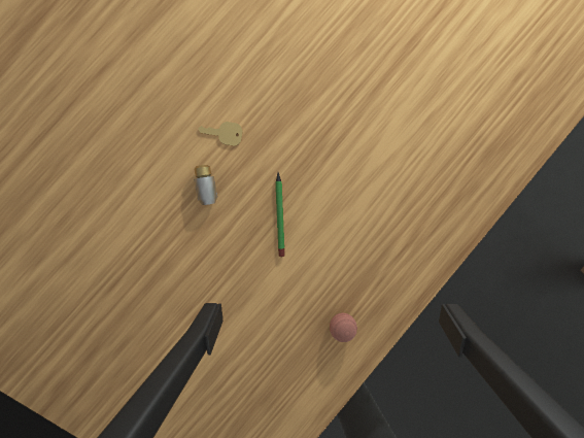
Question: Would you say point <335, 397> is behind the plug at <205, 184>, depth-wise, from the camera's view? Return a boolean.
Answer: true

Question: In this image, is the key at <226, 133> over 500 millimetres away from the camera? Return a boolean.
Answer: false

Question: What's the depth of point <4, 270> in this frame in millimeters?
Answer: 356 millimetres

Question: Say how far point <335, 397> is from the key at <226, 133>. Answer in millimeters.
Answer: 368 millimetres

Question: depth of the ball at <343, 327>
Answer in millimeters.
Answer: 383 millimetres

